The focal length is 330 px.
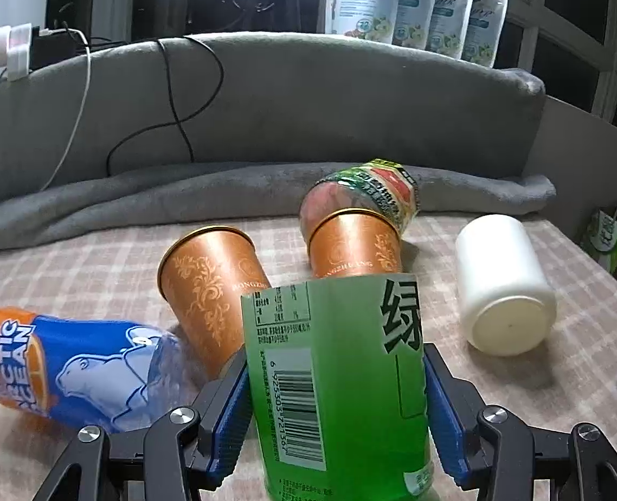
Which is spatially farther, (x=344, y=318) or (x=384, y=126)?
(x=384, y=126)

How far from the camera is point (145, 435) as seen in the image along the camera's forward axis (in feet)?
0.219

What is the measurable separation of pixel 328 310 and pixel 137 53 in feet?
1.122

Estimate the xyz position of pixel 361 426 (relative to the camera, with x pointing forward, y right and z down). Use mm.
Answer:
(74, 13, 44)

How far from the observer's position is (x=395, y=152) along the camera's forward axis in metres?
0.387

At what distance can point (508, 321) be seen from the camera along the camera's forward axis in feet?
0.585

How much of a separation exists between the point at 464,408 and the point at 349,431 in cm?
3.1

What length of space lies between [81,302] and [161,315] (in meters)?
0.079

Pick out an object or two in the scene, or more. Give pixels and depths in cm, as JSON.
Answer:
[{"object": "green cut-off bottle cup", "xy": [346, 419], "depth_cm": 7.5}]

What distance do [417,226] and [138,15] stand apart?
3.549 ft

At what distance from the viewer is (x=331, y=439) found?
0.074 meters

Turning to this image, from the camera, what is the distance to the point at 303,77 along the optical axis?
319 millimetres

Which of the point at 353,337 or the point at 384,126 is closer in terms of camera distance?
the point at 353,337

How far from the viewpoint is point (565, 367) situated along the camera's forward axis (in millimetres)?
184

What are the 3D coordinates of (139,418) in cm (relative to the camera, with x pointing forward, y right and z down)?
(11.4, -7.3, 6.9)

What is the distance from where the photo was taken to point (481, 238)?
22.4cm

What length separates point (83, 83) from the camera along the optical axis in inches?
10.42

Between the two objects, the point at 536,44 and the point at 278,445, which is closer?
the point at 278,445
